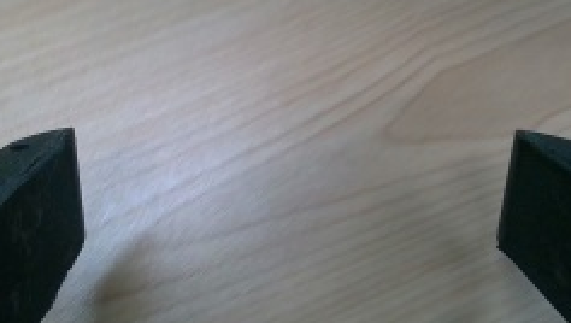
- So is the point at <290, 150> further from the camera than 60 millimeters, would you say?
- Yes
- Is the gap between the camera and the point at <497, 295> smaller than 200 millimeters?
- Yes
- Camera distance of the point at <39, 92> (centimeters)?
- Close to 12.7 centimeters.
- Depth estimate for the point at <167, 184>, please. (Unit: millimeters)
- The camera is 118 millimeters from the point at <167, 184>.
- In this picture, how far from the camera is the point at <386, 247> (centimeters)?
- Roughly 11.4 centimeters from the viewpoint.
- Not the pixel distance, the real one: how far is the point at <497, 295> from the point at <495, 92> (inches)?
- 2.0 inches
